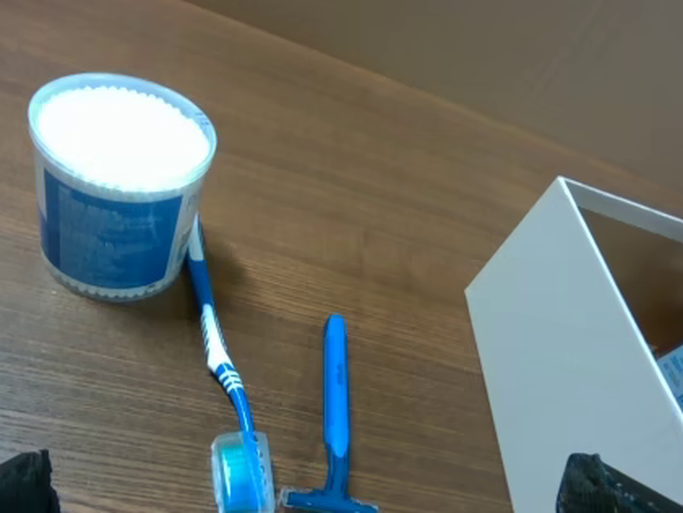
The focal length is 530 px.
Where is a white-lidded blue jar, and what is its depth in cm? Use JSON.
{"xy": [115, 211], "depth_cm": 22.2}
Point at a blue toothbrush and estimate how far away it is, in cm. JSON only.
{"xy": [240, 461], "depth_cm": 22.7}
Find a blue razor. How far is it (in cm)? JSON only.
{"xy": [328, 500], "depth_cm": 23.0}
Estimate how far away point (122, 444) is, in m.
0.223
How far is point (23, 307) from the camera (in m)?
0.249
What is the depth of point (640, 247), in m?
0.332
